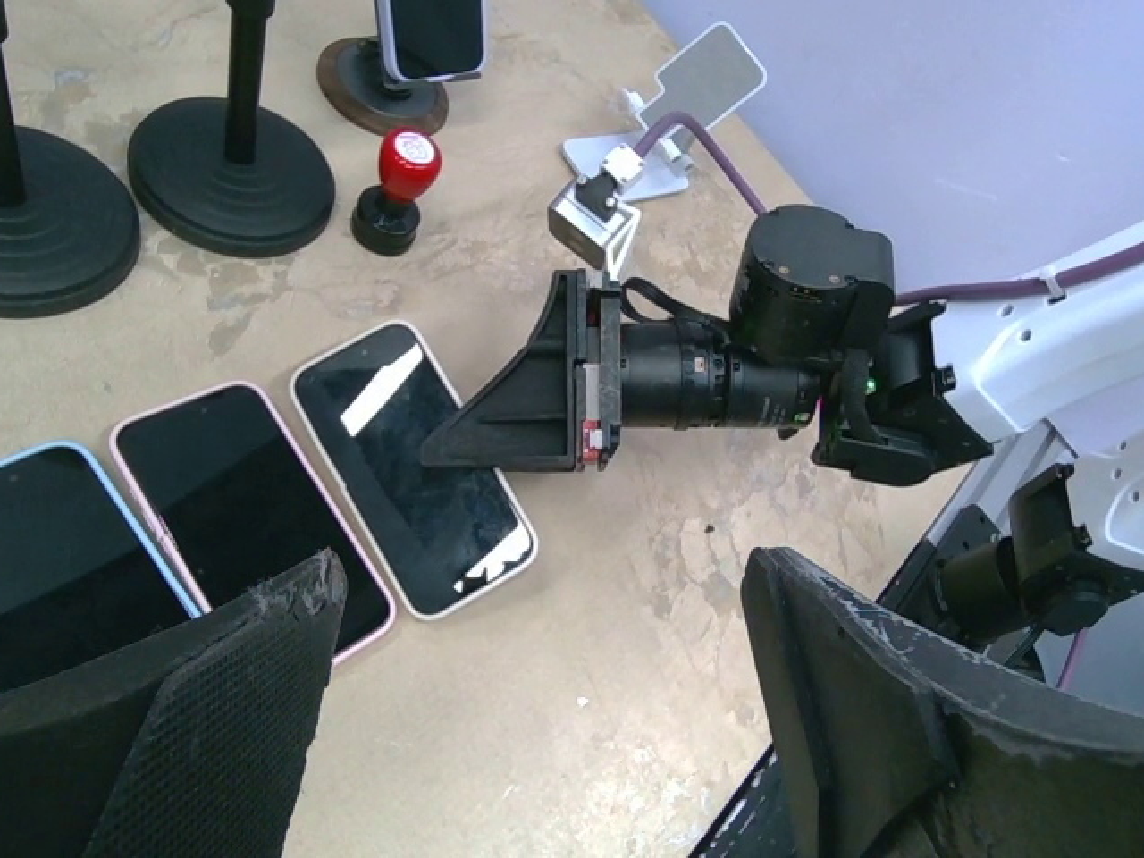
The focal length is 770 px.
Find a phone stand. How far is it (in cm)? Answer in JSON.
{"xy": [233, 183], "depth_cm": 43.5}
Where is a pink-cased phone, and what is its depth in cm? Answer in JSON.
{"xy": [154, 522], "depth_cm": 34.4}
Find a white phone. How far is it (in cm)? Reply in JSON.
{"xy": [422, 43], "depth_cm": 48.7}
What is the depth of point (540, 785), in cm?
38.4
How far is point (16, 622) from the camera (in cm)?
30.5
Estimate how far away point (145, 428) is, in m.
0.361
